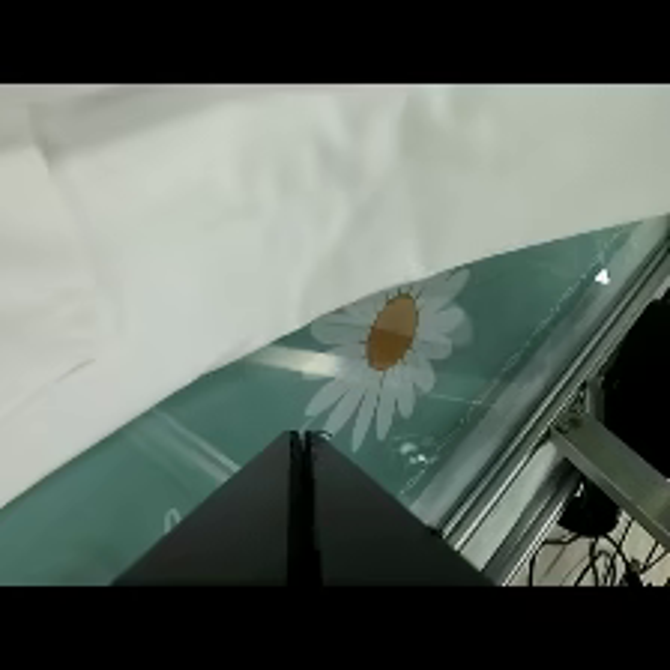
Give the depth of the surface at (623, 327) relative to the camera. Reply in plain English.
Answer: From the lens, the surface at (623, 327) is about 56.4cm away.
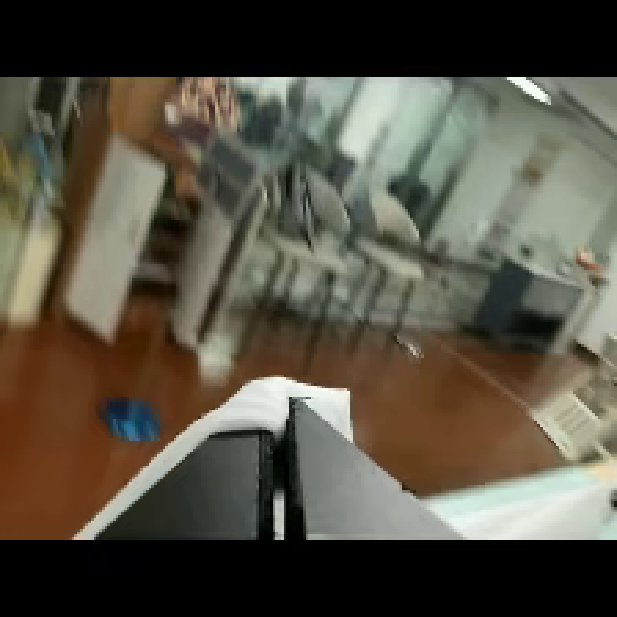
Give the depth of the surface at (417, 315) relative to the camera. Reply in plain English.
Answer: From the lens, the surface at (417, 315) is about 421.1cm away.
